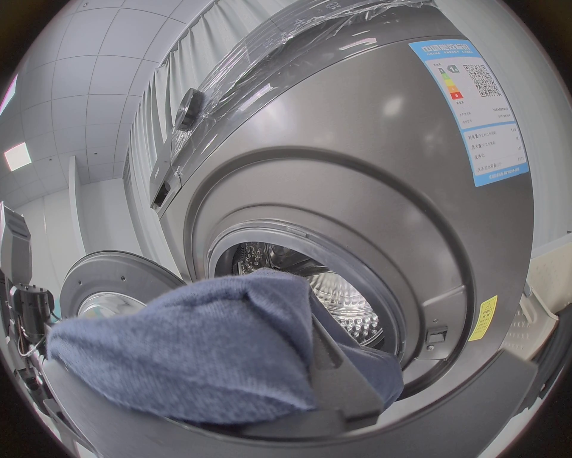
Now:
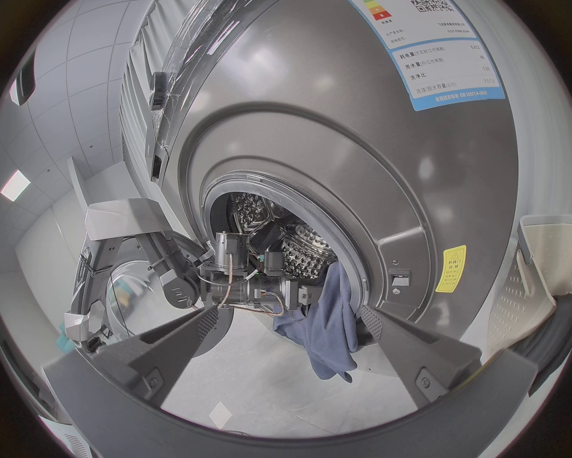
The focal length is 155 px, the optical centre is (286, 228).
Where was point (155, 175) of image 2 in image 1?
[158, 203]
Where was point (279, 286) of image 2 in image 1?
moved
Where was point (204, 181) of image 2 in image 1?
[221, 222]
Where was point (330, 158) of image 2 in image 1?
[392, 221]
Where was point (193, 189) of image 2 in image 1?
[201, 228]
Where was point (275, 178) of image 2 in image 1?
[321, 235]
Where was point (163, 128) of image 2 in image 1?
[184, 154]
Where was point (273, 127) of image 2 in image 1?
[333, 179]
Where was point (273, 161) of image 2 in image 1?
[322, 216]
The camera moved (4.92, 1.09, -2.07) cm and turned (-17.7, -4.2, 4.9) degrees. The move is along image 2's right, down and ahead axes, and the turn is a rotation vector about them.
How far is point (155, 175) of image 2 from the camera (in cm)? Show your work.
In image 1: (158, 203)
Lens distortion: too large to triangulate
Depth by eye: about 31.5 cm
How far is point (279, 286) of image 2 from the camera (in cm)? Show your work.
In image 1: it moved, so can't triangulate
Depth by eye: about 24.6 cm
